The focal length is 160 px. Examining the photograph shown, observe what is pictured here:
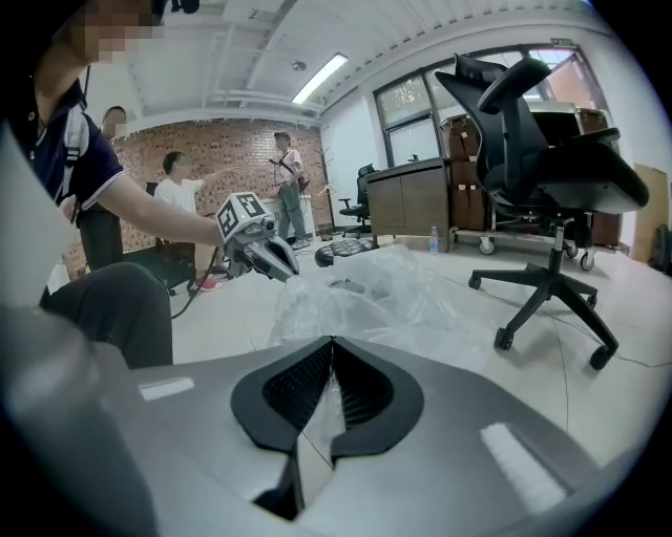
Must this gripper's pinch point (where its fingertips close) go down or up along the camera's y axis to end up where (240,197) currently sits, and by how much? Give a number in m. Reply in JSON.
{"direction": "up", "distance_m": 0.172}

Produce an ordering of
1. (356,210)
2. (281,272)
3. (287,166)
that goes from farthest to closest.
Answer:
1. (356,210)
2. (287,166)
3. (281,272)

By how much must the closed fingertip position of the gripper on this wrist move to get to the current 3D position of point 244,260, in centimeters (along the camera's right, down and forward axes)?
(-16.7, -5.7, 17.6)

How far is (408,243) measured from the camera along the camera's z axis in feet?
5.085

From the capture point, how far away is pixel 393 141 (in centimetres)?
221.0

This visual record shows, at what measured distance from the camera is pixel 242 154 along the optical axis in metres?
2.148

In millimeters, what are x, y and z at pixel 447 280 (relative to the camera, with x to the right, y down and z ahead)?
(594, 94, 723)

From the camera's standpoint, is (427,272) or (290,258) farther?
(427,272)

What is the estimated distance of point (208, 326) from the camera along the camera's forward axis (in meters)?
0.642

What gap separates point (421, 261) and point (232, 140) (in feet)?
10.644

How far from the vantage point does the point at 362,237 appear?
7.562 feet

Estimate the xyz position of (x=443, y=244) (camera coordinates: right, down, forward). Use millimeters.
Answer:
(879, -144, 1122)

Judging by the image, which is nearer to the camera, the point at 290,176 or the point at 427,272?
the point at 427,272

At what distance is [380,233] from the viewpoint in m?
1.584

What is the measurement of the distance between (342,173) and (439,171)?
225.1 centimetres

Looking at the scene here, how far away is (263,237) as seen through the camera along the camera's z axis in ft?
0.961

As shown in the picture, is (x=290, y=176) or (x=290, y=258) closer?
(x=290, y=258)

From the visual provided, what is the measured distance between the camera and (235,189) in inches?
87.33

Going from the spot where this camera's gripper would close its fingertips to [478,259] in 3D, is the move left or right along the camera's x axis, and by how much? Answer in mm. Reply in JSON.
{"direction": "right", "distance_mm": 1013}

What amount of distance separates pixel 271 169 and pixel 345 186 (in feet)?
4.693

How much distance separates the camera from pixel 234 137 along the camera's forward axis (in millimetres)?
1997

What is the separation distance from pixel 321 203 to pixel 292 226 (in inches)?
40.31

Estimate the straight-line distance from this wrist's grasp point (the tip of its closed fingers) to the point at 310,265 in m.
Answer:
1.279

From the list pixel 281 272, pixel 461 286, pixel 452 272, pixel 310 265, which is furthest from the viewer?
pixel 310 265

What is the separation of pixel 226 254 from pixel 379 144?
293.6cm

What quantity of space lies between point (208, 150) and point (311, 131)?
212.4 cm

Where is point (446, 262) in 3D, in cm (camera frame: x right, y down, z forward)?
(76.0, 0.0, 93.9)
